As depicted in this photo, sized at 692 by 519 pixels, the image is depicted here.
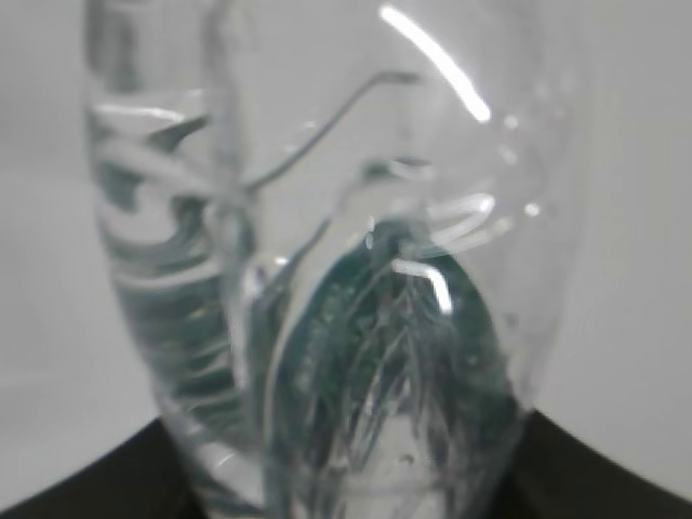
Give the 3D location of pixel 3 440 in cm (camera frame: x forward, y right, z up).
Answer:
(33.6, -21.7, -12.6)

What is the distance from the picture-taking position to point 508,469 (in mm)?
69

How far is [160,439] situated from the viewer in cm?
7.6

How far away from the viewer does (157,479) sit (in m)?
0.066

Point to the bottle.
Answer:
(347, 280)

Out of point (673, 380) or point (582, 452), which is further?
point (673, 380)

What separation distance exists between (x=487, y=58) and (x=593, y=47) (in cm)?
6.9

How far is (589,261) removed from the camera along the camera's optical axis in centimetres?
34.7

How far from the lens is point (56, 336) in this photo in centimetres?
37.0

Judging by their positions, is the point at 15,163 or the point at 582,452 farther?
the point at 15,163

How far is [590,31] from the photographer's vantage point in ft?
1.174

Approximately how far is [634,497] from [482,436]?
0.94 inches

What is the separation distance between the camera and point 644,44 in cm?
34.5

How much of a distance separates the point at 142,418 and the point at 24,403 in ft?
0.403

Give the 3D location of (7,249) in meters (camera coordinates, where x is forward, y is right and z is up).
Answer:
(0.331, -0.211, -0.005)

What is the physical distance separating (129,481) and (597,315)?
335 millimetres

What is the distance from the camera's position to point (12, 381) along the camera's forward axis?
34.0 centimetres
